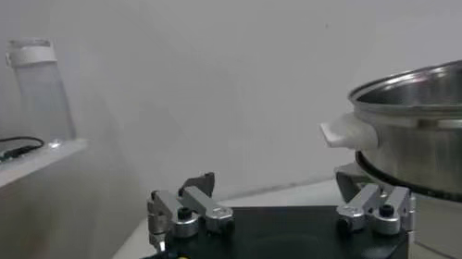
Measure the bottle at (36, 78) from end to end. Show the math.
Real size ≈ 19.3 cm
Edge pixels: (25, 38), (53, 139)
Size in the image = sqrt((53 - 25)^2 + (139 - 38)^2) = 105 px
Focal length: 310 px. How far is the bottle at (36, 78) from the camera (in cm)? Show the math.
Distance = focal length * real size / size in the image = 310 * 19.3 / 105 = 57.0 cm
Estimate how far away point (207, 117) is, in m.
0.662
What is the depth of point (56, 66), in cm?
58.7
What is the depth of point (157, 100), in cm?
66.1
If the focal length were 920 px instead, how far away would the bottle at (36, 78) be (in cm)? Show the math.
Distance = focal length * real size / size in the image = 920 * 19.3 / 105 = 169.1 cm
